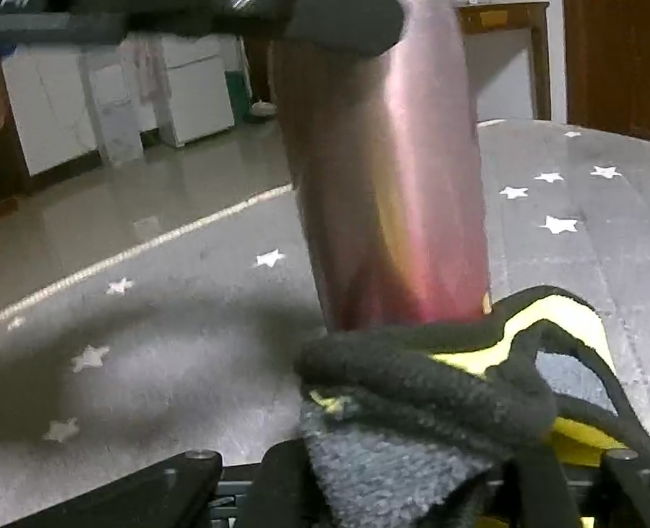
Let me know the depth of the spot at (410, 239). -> ~13.6 cm
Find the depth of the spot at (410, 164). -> ~13.1 cm
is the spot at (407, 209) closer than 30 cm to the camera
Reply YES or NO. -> YES
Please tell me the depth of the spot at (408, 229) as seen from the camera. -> ~13.6 cm
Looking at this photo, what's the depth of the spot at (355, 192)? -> ~13.6 cm
